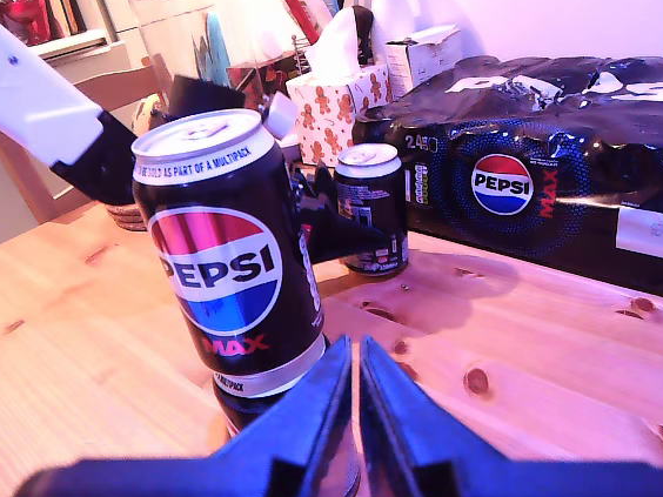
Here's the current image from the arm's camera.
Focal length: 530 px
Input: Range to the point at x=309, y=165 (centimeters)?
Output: 80.3
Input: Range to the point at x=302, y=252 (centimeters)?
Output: 24.4
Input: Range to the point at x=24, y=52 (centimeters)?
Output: 36.1
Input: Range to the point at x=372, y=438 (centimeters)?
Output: 10.6
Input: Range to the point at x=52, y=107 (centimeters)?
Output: 37.8
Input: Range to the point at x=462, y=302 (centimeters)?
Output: 45.3
